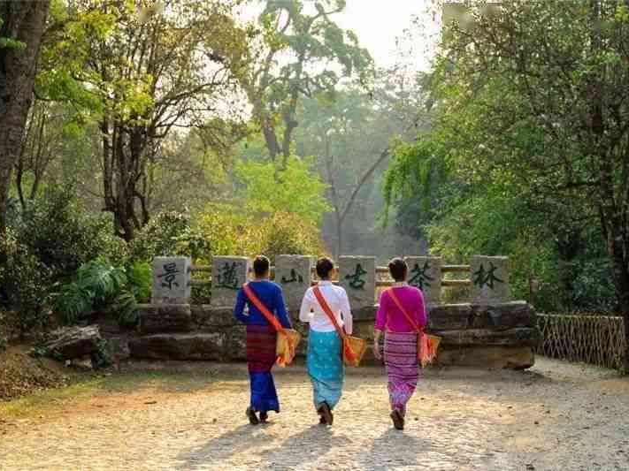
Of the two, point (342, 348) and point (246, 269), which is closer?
point (342, 348)

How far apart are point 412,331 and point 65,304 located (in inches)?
354

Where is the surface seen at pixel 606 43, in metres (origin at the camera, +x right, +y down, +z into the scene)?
(4.64, -3.05, 14.43)

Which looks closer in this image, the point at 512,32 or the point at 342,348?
the point at 342,348

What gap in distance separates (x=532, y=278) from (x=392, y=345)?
15024 mm

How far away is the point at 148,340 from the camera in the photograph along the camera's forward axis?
16.1m

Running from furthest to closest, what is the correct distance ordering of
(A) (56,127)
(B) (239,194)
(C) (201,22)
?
1. (B) (239,194)
2. (A) (56,127)
3. (C) (201,22)

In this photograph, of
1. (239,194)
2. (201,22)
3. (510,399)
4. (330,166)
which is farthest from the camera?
(330,166)

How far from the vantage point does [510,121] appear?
633 inches

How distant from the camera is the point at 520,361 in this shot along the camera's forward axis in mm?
15921

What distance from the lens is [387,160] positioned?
7164cm

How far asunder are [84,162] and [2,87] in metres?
20.7

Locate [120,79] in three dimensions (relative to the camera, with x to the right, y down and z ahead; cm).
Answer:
(-386, -310, 1794)

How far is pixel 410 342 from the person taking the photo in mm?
9333

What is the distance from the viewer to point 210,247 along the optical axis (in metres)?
20.1

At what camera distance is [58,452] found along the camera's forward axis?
26.8 feet

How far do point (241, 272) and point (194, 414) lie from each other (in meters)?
5.62

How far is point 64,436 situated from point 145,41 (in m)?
16.2

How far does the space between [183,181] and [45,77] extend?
20.9m

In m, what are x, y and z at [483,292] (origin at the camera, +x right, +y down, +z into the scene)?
(3.00, 1.01, 16.10)

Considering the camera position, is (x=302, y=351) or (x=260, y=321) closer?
(x=260, y=321)

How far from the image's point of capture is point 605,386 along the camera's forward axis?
13.7 metres

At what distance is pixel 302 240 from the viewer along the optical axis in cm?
2286
